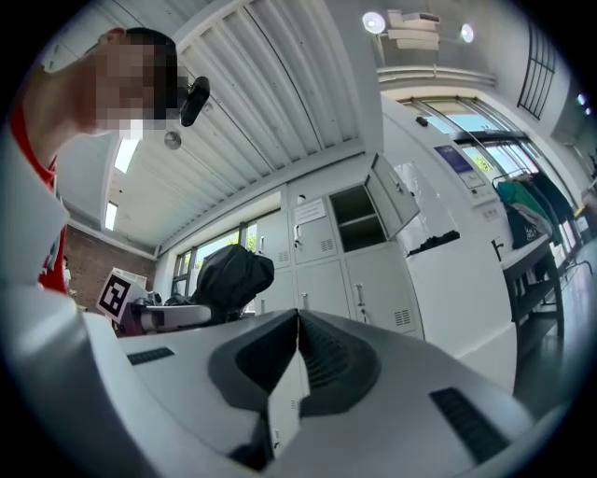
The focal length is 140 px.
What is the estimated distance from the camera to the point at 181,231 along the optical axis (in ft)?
9.060

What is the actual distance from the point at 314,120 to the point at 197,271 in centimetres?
343.3

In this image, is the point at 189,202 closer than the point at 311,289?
No

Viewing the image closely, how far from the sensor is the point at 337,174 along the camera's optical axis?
1.601 meters

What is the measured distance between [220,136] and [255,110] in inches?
20.26

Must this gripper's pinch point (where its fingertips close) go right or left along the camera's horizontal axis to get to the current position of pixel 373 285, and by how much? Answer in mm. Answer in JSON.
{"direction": "right", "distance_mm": 363}

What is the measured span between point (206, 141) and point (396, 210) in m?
2.037

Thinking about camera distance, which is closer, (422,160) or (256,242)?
(256,242)

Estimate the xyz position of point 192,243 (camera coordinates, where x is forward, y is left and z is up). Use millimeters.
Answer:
(2804, 2476, -122)

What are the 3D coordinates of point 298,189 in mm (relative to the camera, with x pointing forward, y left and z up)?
(1760, 8, 632)

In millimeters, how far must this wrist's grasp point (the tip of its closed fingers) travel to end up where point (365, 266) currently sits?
661

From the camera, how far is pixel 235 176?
1.891 metres

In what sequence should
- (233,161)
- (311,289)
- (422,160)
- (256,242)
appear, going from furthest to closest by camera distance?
(233,161) > (422,160) > (256,242) > (311,289)

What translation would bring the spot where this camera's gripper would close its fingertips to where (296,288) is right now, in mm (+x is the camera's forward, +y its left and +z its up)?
(670, 12, -233)

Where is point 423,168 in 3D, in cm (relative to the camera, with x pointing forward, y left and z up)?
(116.7, -138.3, 77.3)

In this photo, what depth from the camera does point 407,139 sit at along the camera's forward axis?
54.55 inches

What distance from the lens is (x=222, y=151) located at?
1.499 metres

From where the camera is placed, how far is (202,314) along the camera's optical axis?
0.498 ft

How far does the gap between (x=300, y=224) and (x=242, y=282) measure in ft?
2.506

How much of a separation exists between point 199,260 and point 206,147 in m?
2.447

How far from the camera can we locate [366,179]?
2.647 feet

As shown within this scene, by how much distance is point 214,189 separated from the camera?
2.011 metres

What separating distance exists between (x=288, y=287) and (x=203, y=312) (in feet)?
2.215

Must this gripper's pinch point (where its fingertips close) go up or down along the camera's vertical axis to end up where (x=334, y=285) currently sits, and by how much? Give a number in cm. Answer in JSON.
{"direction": "down", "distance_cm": 19.2}

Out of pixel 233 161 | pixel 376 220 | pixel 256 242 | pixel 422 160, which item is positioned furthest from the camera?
pixel 233 161

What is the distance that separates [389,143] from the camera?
1.474m

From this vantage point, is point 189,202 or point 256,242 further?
point 189,202
